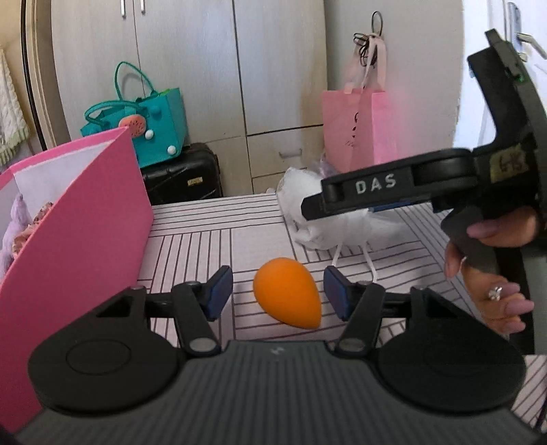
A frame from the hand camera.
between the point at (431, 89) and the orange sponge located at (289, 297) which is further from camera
point at (431, 89)

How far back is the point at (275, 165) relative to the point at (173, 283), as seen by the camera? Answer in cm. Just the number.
87.3

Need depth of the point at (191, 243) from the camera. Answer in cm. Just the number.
23.8

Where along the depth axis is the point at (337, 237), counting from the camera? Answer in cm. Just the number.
20.9

